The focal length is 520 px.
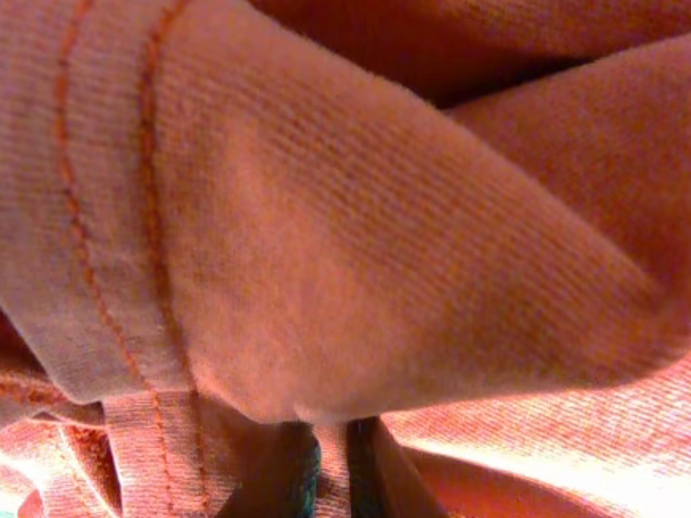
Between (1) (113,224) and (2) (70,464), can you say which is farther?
(2) (70,464)

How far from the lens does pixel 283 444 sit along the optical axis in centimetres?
7.9

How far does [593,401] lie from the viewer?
0.302ft

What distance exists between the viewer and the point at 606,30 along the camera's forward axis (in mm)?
77

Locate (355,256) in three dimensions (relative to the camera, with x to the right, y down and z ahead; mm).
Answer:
(1, 0, 74)

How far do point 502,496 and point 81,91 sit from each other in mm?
104

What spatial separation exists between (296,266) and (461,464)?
56mm

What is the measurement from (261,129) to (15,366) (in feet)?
0.23

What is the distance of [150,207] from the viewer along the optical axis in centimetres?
7.6

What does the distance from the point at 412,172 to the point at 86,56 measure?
0.152ft

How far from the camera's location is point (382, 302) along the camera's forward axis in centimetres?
7.6

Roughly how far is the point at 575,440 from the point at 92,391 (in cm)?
9.0

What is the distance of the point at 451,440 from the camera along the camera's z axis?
9.5cm

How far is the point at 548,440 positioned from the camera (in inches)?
3.75

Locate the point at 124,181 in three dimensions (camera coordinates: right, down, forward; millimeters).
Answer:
(-32, -11, 73)

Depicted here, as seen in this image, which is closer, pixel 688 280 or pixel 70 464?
pixel 688 280

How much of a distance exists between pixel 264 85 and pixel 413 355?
44 millimetres

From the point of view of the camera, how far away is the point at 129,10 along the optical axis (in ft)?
0.22

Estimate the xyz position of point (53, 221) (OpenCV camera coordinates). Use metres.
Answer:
(-0.044, -0.006, 0.076)

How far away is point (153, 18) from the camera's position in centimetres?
6.7
